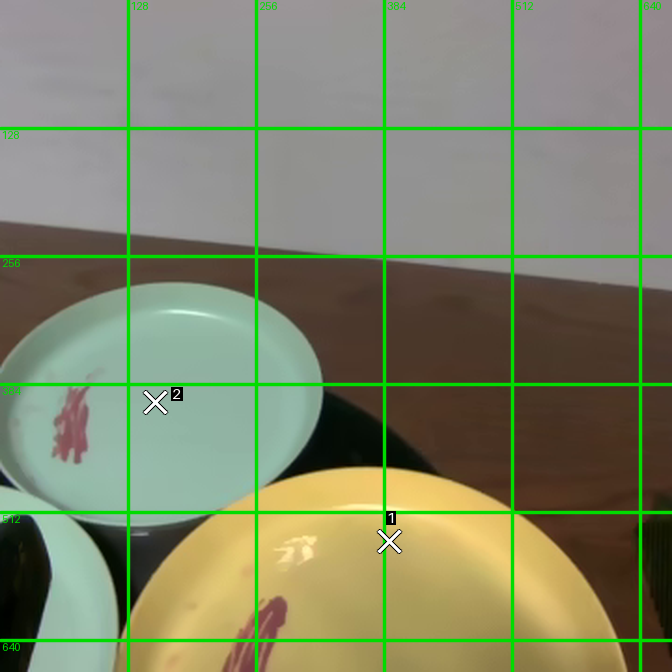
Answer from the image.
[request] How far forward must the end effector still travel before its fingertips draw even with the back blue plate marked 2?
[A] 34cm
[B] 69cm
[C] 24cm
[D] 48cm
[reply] [C] 24cm
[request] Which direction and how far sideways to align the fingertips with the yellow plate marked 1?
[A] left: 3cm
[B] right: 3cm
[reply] [B] right: 3cm
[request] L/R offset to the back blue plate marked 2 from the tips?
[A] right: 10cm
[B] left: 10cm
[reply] [B] left: 10cm
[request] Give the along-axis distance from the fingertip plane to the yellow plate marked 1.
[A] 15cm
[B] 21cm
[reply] [A] 15cm
